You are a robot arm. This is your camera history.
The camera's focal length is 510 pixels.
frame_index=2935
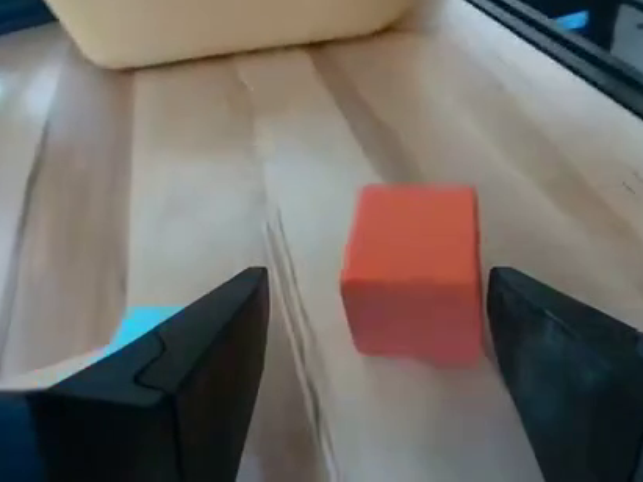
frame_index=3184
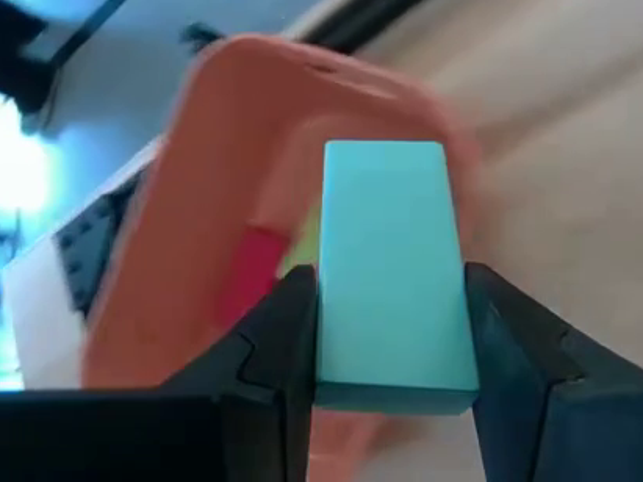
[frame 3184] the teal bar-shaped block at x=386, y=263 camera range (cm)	10
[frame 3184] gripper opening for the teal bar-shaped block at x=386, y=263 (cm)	3
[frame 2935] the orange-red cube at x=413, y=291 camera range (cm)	10
